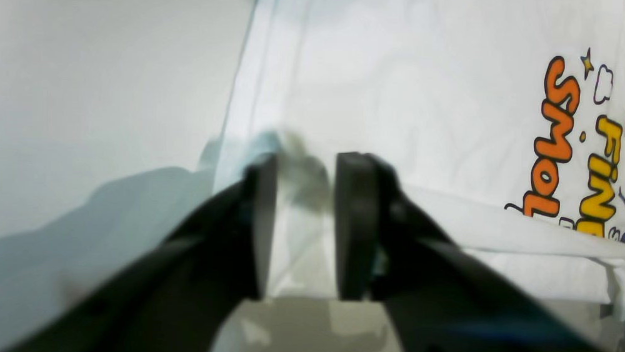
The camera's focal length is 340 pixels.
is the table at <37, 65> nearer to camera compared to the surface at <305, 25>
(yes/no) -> Yes
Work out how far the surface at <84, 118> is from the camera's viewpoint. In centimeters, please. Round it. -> 14 cm
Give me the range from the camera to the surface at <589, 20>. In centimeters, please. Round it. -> 36 cm
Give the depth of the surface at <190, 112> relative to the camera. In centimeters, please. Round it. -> 16 cm
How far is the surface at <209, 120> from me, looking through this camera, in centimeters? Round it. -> 16 cm
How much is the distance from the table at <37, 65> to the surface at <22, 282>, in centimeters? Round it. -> 8 cm
